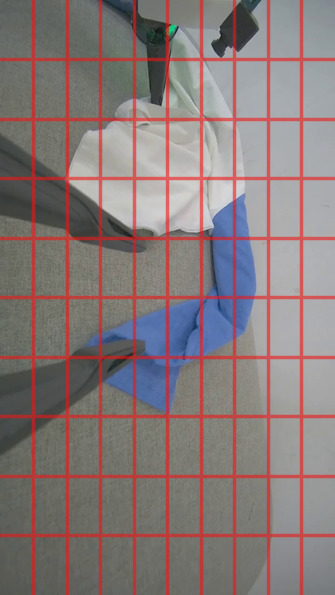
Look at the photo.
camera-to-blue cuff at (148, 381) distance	0.21 m
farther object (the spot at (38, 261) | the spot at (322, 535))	the spot at (322, 535)
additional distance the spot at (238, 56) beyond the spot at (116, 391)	0.46 m
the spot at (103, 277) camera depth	0.20 m
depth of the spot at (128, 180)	0.23 m
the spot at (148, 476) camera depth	0.20 m
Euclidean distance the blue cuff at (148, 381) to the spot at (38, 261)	0.14 m
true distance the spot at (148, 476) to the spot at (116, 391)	0.08 m
